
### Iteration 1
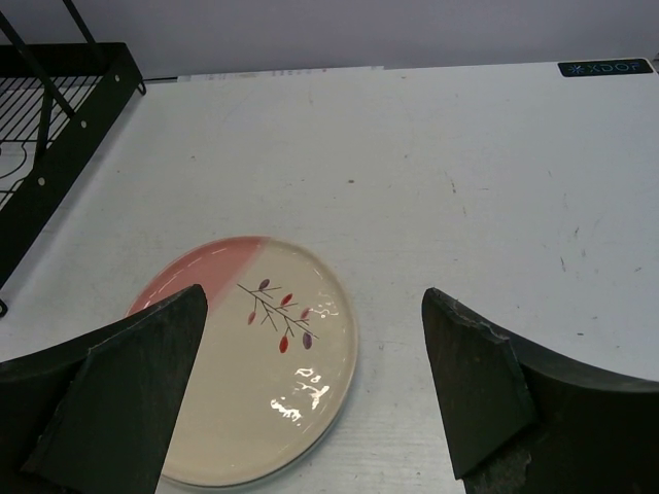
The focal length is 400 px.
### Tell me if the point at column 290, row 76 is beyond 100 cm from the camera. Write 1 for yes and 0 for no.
0

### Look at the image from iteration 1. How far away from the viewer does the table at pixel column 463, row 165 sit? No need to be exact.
46 cm

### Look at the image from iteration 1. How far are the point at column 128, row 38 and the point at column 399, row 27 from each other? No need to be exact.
40 cm


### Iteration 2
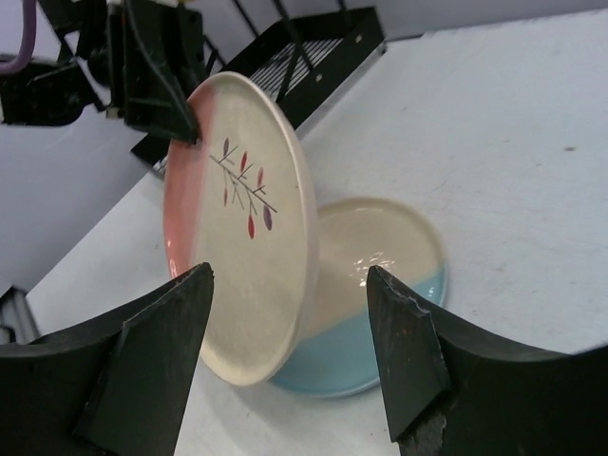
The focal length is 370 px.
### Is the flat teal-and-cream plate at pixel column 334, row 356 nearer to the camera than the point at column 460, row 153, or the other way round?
the flat teal-and-cream plate at pixel column 334, row 356

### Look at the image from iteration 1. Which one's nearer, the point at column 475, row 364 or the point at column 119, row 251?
the point at column 475, row 364

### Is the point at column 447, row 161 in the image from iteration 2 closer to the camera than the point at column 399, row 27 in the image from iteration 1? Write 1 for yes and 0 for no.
1


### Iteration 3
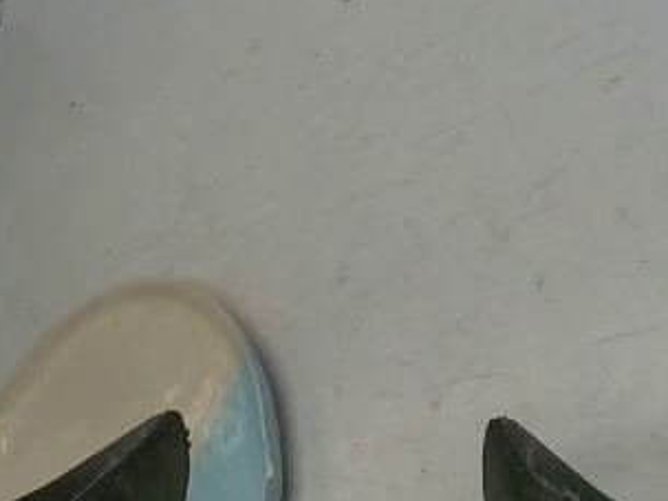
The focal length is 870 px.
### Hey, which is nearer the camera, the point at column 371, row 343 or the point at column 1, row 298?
the point at column 371, row 343

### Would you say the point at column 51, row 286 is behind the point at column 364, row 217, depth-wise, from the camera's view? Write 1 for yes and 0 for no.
1

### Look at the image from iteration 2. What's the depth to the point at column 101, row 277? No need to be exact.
59 cm

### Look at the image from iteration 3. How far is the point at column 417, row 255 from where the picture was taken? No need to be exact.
29 cm


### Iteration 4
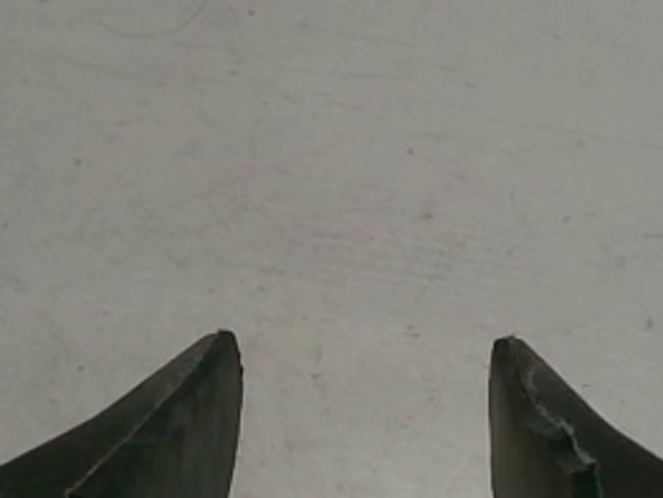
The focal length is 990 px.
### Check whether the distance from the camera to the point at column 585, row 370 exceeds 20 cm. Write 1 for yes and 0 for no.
1

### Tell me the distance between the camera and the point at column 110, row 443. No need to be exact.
10 cm

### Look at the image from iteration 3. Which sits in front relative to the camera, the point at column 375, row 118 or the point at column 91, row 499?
the point at column 91, row 499

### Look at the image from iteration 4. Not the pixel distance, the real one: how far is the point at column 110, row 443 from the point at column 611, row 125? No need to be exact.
29 cm

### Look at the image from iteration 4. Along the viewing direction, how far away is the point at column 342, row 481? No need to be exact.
28 cm

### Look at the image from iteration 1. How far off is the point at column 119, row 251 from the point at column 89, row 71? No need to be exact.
33 cm

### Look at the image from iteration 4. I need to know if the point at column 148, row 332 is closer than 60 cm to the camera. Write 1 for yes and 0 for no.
1

